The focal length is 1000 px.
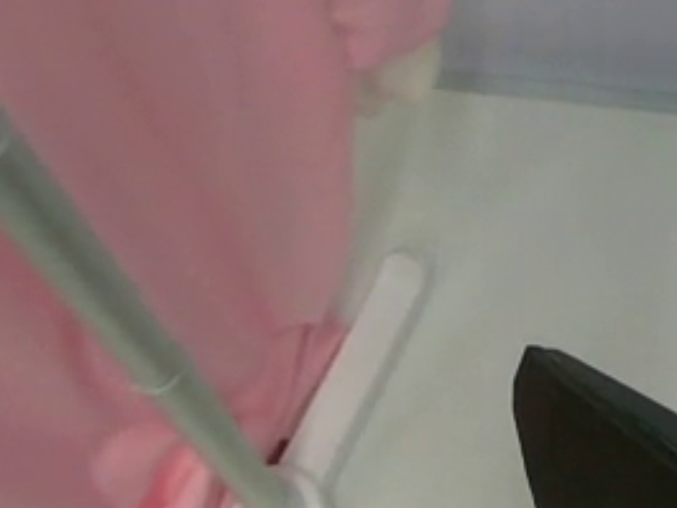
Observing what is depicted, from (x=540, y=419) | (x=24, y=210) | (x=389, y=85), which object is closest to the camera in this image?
(x=540, y=419)

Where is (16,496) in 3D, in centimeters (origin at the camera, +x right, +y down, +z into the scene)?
(-14.5, 10.9, 44.2)

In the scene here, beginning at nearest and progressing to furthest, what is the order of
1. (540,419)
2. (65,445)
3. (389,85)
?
(540,419) → (65,445) → (389,85)

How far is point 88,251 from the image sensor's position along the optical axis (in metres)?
0.29

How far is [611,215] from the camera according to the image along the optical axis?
67.7 cm

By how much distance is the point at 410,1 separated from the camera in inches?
16.79

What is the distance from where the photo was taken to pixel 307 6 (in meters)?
0.39

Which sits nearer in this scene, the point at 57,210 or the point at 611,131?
the point at 57,210

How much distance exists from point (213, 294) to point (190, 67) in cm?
14.9

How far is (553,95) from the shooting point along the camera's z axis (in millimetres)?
725

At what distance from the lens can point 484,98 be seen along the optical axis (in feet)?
2.40

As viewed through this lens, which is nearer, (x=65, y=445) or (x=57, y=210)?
(x=57, y=210)

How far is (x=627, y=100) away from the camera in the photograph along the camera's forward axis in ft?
2.35

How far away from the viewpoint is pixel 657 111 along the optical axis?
2.331 feet

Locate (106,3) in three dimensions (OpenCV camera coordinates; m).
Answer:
(-0.076, -0.081, 0.318)

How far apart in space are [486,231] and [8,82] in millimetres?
430

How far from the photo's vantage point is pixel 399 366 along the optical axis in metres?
0.65

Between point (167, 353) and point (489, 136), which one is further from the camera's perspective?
point (489, 136)

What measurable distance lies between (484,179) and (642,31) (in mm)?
142

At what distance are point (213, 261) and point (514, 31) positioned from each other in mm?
334

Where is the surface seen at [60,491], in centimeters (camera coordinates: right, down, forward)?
(-13.2, 11.3, 46.7)

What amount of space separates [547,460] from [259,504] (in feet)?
1.37

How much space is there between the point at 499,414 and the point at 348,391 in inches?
3.64
